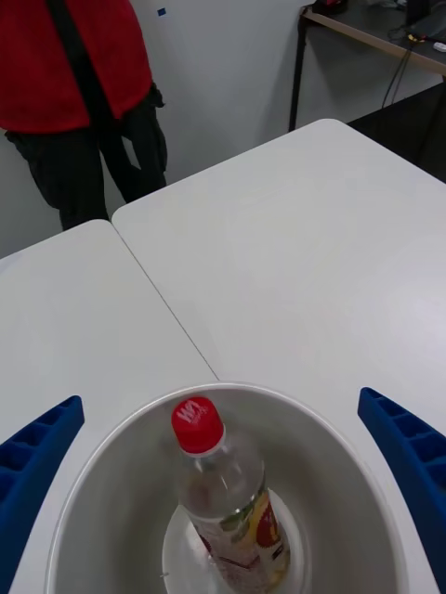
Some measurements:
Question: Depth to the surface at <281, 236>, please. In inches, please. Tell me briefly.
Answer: I'd say 26.3 inches.

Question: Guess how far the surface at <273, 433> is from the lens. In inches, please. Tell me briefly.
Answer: About 12.2 inches.

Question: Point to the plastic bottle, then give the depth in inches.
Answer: <228, 510>, 8.6 inches

